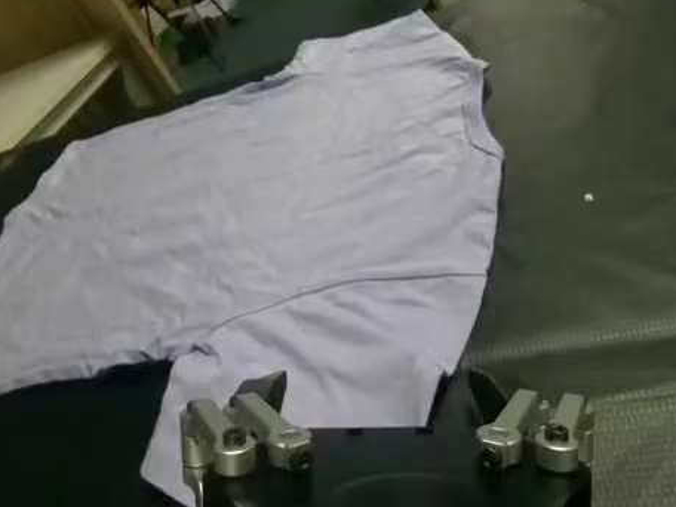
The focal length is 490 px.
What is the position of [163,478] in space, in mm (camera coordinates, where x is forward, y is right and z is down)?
(272, -97, 125)

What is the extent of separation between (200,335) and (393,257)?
142 mm

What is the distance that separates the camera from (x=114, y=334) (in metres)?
0.376

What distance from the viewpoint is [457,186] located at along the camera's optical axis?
346 millimetres

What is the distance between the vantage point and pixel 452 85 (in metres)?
0.429

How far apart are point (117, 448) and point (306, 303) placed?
0.146 meters

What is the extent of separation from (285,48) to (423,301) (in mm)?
3208

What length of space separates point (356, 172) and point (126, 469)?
0.263 meters

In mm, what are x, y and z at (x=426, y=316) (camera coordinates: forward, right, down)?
(278, 51, 36)

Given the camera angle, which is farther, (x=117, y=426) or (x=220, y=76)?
(x=220, y=76)

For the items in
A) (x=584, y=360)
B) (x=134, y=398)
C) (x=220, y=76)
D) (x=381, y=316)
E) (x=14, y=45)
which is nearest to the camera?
(x=584, y=360)

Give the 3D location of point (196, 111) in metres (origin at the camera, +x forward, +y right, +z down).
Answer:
(0.586, -0.166, -0.166)

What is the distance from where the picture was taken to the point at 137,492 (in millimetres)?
273

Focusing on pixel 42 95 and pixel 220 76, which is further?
pixel 220 76

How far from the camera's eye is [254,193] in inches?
17.09

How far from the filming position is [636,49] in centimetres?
38.3

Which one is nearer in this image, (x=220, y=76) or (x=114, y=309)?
(x=114, y=309)

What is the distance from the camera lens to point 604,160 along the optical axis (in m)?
0.313

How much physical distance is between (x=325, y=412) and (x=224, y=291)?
13.9 cm

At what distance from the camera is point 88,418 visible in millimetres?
328

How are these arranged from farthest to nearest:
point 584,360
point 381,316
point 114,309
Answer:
point 114,309 → point 381,316 → point 584,360

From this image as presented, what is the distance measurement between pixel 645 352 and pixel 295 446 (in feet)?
0.565

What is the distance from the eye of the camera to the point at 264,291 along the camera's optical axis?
0.345m
